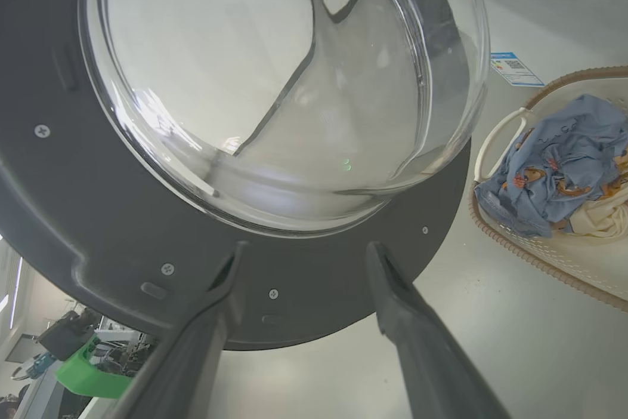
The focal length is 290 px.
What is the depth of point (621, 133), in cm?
29.4
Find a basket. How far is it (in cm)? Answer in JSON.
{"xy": [624, 271], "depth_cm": 32.6}
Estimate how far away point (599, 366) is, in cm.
32.2
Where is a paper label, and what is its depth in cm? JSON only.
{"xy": [510, 67], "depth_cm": 44.6}
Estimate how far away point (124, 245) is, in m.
0.16
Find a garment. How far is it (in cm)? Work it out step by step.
Position in the image: (558, 164)
Edges: (528, 131), (585, 201)
Apparent size = √((585 - 528)² + (201 - 131)²) = 90 px
True size ≈ 10.4 cm
Depth = focal length · true size / apparent size = 290 · 10.4 / 90 = 33.5 cm
